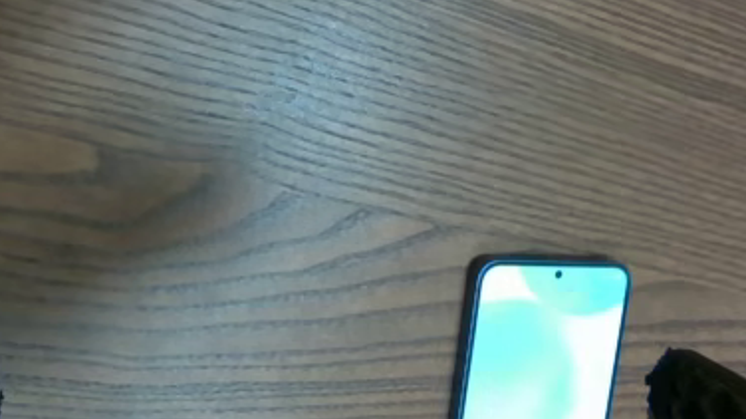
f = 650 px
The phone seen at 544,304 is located 19.8 centimeters from the end effector's fingertips.
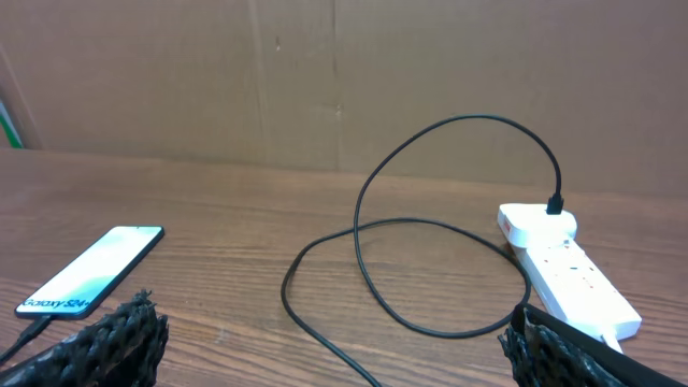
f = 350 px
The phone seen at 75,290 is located 39.6 centimeters from the end effector's fingertips.
